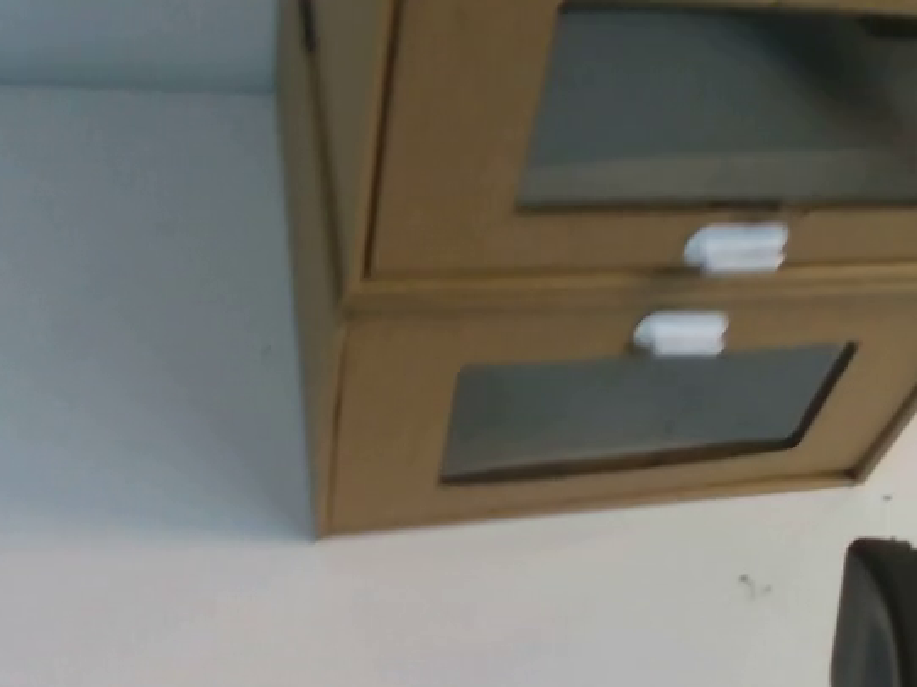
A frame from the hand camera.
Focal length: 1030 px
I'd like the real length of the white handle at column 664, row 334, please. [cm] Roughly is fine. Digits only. 4
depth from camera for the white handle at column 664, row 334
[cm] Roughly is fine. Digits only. 41
